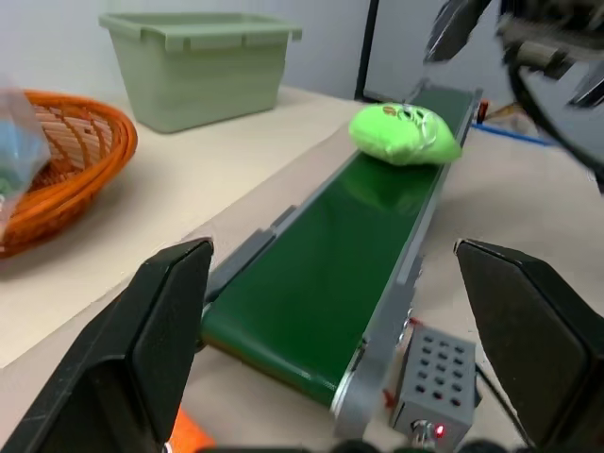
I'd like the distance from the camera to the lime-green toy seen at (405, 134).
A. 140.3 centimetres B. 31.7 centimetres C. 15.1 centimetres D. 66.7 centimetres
B.
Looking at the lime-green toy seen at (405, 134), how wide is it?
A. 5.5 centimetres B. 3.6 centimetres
A.
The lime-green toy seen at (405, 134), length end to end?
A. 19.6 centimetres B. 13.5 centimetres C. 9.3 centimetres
C.
